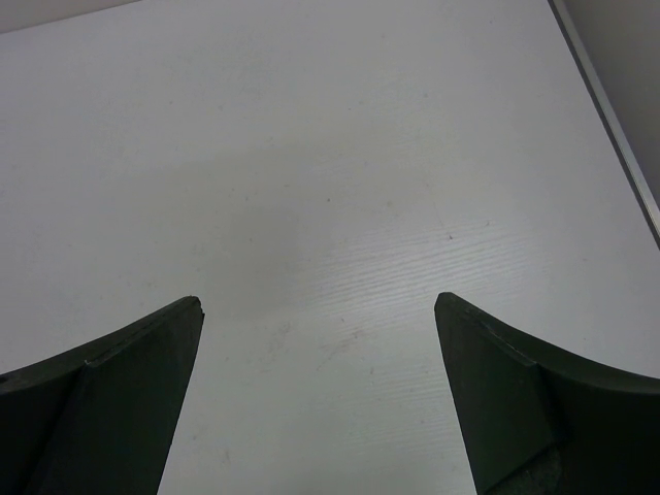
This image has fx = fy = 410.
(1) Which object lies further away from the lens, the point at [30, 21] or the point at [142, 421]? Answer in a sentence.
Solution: Of the two, the point at [30, 21] and the point at [142, 421], the farther is the point at [30, 21].
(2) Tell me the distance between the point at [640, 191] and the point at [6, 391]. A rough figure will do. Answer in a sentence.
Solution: The point at [6, 391] lies at a distance from the point at [640, 191] of about 19 inches.
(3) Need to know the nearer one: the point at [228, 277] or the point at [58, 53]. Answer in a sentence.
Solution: In the comparison between the point at [228, 277] and the point at [58, 53], the closer to the camera is the point at [228, 277].
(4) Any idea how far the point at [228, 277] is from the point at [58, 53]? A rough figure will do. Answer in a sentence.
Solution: The distance from the point at [228, 277] to the point at [58, 53] is 15 inches.
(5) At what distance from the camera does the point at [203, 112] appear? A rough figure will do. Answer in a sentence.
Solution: The distance from the camera to the point at [203, 112] is 18 inches.
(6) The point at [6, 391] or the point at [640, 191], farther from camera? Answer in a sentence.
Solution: Comparing how far the point at [6, 391] and the point at [640, 191] are from the camera, the farther is the point at [640, 191].
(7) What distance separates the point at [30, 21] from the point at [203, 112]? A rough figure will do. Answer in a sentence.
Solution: The segment joining the point at [30, 21] and the point at [203, 112] has a length of 11 inches.
